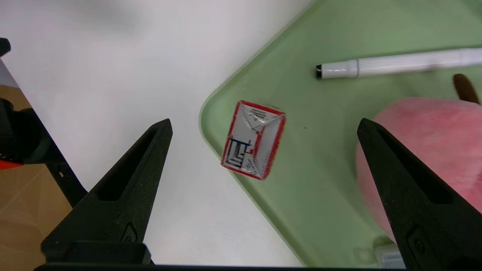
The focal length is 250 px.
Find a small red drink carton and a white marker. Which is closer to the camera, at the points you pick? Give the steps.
Small red drink carton: pixel (253, 139), depth ≈ 16.3 cm
White marker: pixel (395, 64), depth ≈ 21.6 cm
Depths: 16.3 < 21.6
Closer: small red drink carton
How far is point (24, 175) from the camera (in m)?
1.300
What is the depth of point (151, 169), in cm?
9.4
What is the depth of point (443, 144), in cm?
14.3
